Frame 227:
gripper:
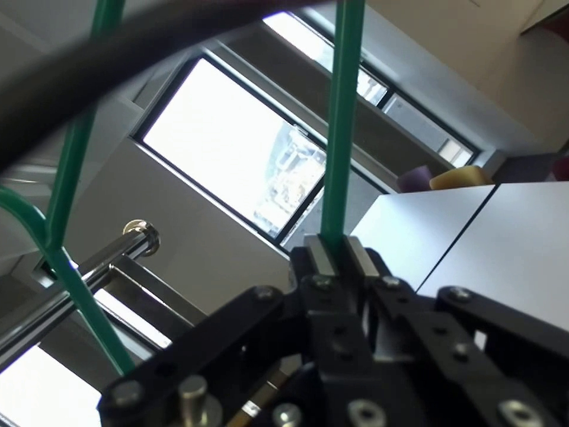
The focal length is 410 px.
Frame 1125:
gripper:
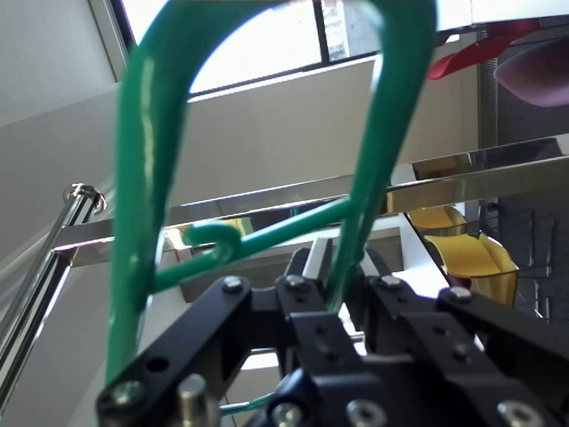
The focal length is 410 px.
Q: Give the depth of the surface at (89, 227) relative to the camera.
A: 31 centimetres
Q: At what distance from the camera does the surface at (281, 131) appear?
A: 346 centimetres
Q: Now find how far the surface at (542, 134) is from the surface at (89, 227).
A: 288 centimetres
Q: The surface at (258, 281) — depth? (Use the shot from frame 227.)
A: 354 centimetres
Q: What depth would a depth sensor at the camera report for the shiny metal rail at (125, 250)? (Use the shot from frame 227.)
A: 34 centimetres
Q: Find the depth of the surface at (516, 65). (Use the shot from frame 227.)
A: 302 centimetres
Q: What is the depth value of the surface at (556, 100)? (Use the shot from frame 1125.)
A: 106 centimetres
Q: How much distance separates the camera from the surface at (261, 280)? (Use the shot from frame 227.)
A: 354 centimetres
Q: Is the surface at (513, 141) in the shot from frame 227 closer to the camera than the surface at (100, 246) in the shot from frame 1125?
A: no
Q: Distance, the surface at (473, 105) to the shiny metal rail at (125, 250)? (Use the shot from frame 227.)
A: 340 centimetres
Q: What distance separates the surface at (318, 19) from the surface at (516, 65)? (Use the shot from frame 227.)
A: 159 centimetres
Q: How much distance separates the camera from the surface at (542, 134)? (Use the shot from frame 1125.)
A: 258 centimetres
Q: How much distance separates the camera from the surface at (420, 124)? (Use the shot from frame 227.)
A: 385 centimetres
